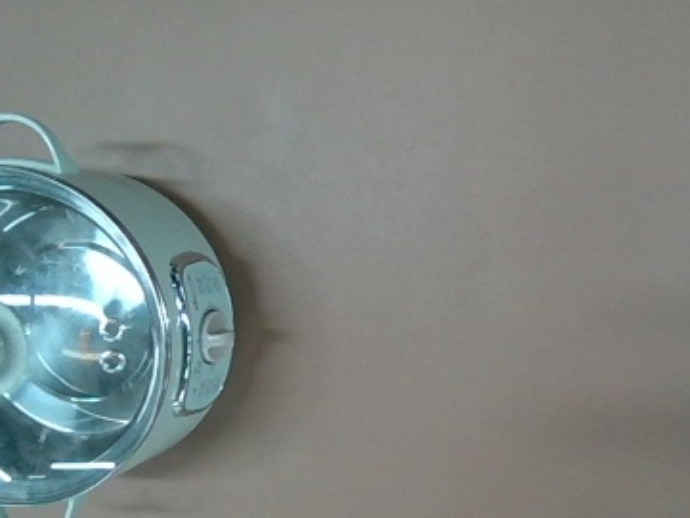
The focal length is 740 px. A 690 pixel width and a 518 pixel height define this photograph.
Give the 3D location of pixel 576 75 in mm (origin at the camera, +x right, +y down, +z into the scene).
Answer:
(185, -146, 587)

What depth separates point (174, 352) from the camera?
1.758ft

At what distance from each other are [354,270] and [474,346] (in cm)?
12.0

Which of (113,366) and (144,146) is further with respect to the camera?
(144,146)

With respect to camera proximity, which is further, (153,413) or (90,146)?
(90,146)

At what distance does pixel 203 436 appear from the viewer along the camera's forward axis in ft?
2.188

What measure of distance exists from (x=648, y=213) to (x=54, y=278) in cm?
47.7

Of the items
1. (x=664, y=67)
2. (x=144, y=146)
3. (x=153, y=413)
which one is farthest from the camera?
(x=144, y=146)

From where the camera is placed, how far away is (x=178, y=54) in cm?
65.8

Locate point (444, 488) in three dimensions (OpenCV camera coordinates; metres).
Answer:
(0.086, 0.198, 0.622)

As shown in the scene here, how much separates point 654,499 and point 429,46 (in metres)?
0.421

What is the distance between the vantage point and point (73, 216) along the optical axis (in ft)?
1.951

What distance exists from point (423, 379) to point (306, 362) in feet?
0.334

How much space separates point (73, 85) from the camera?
679 mm

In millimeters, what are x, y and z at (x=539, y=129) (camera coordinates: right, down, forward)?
(158, -105, 595)

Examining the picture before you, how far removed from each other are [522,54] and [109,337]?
39.4cm

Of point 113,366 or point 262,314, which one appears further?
point 262,314

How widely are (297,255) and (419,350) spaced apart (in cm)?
13.1

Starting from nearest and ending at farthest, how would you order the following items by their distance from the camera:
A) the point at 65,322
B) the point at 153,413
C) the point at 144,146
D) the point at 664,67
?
the point at 153,413
the point at 664,67
the point at 65,322
the point at 144,146

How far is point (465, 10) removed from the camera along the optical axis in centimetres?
60.5

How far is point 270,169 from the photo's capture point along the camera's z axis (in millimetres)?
645

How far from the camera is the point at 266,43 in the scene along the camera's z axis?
0.641 meters

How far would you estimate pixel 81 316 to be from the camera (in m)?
0.615
